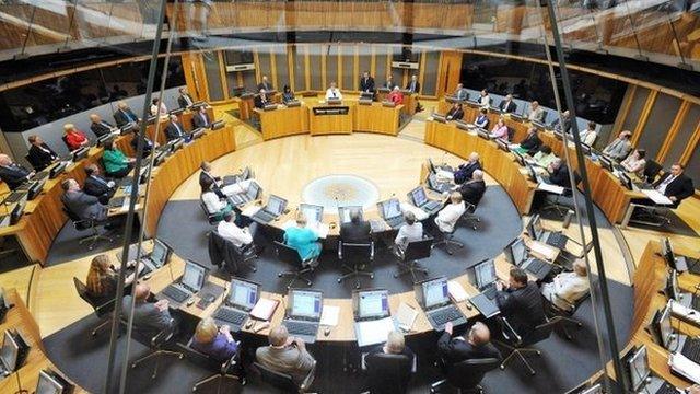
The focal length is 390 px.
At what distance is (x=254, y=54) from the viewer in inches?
629

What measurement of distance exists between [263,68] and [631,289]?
14545mm

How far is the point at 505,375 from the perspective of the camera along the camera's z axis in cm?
530

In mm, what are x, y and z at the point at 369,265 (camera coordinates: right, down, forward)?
(364, 1299, 7438)

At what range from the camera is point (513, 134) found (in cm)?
1186

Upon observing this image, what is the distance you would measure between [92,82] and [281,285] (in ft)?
30.7

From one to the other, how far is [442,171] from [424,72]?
8570 mm

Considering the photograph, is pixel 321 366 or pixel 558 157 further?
pixel 558 157

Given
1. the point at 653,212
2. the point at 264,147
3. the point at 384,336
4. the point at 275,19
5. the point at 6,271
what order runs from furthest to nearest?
the point at 275,19 → the point at 264,147 → the point at 653,212 → the point at 6,271 → the point at 384,336

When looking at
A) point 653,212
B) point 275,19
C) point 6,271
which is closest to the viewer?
point 6,271

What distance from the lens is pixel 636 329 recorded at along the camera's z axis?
17.9ft

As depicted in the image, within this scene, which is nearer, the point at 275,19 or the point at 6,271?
the point at 6,271

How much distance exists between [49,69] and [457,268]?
1057 centimetres

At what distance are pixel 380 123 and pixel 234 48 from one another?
6698 mm

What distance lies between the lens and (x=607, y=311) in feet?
4.11

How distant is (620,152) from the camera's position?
32.6ft

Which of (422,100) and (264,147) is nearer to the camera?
(264,147)

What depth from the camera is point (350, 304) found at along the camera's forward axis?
5.33m

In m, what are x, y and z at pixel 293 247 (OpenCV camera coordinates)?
(-0.93, 0.84, 6.43)

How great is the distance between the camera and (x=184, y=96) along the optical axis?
42.4ft

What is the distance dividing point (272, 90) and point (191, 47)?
3283mm

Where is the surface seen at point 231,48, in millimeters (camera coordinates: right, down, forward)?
(-4562, -5698, 15047)

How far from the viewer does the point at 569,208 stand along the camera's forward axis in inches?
362
